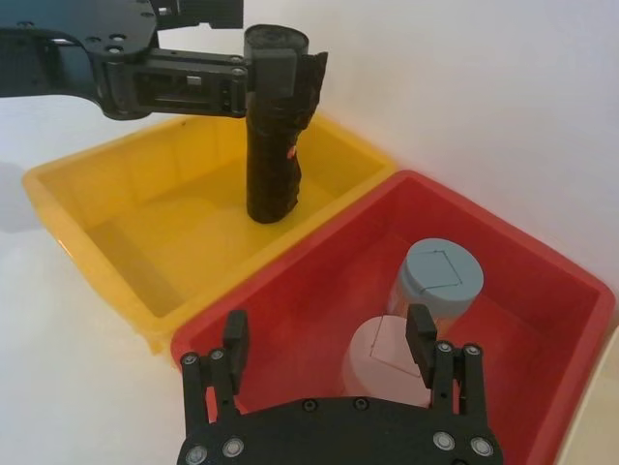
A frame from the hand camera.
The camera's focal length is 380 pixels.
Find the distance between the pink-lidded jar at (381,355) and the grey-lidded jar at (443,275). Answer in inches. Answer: roughly 2.8 inches
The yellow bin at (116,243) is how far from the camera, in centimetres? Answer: Maybe 32.4 centimetres.
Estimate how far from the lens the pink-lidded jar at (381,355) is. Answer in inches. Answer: 7.6 inches, roughly.
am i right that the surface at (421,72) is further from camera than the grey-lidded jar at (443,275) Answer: yep
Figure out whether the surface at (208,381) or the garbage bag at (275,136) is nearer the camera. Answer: Should be the surface at (208,381).
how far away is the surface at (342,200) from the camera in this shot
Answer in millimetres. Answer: 292 millimetres.
